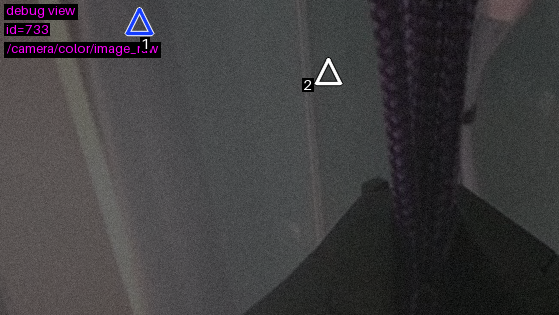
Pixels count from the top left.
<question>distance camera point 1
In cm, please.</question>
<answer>Close to 17.4 centimeters.</answer>
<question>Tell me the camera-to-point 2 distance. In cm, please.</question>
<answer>It's 16.4 centimeters away.</answer>
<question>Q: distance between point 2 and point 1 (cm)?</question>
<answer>roughly 5.9 centimeters</answer>
